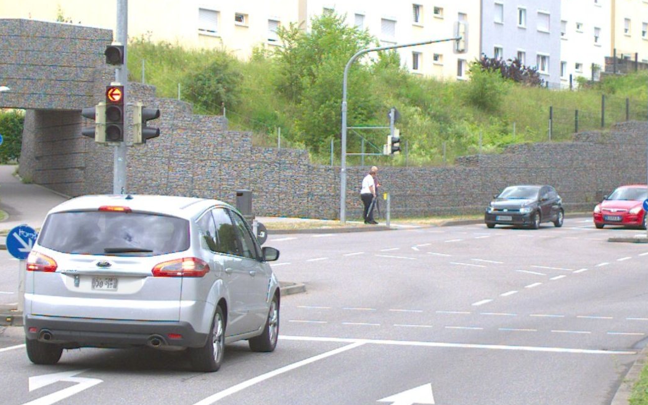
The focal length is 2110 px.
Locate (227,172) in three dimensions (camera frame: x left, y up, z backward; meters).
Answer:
(3.22, 0.99, -70.59)

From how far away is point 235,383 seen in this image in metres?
18.8

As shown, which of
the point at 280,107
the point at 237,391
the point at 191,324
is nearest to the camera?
the point at 237,391

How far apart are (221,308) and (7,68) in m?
54.7

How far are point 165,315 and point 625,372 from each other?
518 cm

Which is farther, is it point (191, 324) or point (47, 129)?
point (47, 129)

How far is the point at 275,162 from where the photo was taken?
70581mm

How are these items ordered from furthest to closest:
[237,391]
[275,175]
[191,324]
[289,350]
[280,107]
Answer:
[280,107], [275,175], [289,350], [191,324], [237,391]

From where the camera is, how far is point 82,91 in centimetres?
7406

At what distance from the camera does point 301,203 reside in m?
70.5

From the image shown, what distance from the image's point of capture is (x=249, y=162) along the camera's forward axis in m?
70.5

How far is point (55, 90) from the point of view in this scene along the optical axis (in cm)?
7349

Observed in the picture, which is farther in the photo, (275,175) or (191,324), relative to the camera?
(275,175)

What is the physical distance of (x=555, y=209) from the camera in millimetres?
69715

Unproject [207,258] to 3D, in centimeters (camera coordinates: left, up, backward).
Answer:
(106, -51, -1927)

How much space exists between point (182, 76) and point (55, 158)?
7.18 metres

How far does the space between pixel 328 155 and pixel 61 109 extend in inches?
478

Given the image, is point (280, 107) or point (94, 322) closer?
point (94, 322)

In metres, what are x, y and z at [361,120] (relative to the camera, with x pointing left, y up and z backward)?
(-1.33, 2.85, -74.32)

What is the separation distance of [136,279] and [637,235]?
43.3 meters

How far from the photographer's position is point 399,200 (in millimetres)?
68626

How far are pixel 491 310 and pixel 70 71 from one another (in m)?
44.0

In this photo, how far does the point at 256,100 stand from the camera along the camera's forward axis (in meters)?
73.6
